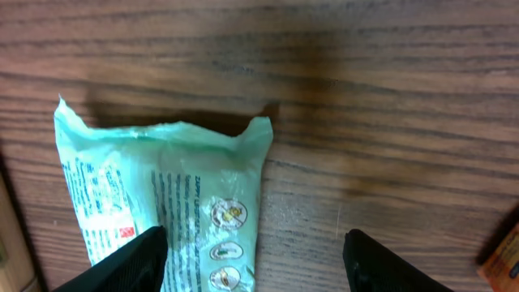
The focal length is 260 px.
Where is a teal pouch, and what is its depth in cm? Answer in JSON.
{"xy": [166, 174], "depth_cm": 8.9}
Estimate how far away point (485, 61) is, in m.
0.088
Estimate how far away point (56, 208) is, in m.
0.132
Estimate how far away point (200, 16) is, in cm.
9.4
